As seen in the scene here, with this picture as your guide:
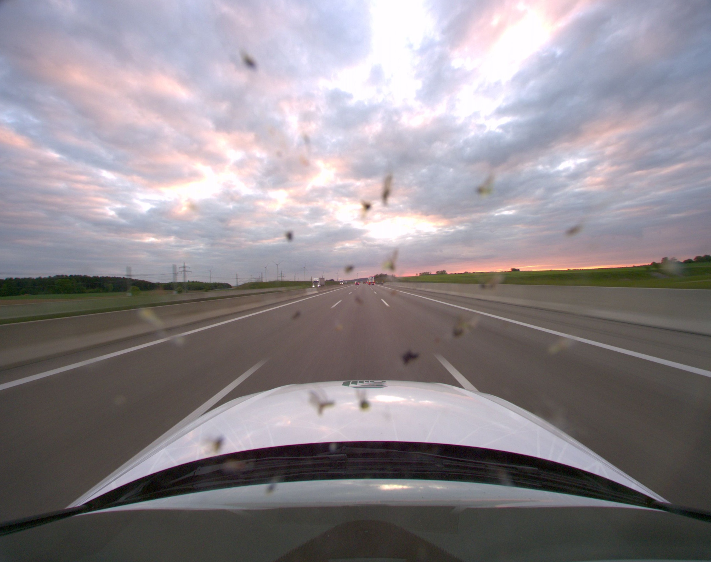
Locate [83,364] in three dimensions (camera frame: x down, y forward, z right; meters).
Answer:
(1.69, 5.38, -5.60)

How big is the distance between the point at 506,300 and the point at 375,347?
1362cm

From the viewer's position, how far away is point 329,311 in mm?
14446

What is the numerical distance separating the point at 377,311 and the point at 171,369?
10.00m

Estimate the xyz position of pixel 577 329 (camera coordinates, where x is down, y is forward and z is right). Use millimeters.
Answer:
(1457, 7755, 6335)

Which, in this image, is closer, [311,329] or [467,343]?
[467,343]

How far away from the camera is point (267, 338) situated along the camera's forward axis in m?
7.60

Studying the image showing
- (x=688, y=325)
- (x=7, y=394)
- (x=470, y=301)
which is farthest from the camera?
(x=470, y=301)

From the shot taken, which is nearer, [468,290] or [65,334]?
[65,334]

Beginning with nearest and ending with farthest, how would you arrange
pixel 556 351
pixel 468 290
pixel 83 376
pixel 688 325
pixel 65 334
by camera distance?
pixel 83 376, pixel 556 351, pixel 65 334, pixel 688 325, pixel 468 290

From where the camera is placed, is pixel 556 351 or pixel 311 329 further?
pixel 311 329

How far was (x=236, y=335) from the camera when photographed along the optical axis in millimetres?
8141

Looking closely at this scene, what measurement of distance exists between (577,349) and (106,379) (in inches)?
354

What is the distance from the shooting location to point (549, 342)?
6.38 m

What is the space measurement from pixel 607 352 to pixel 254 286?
78.0 m

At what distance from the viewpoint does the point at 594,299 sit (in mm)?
10407

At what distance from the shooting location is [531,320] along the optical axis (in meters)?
9.70

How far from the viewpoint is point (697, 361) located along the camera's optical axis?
4.73 m

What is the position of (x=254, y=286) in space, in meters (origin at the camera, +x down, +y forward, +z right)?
(1.83, 75.00, -29.76)

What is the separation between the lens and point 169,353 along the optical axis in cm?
620

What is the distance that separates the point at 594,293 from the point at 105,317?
645 inches

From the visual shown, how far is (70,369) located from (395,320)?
8.80m

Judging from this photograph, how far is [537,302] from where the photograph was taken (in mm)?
13734
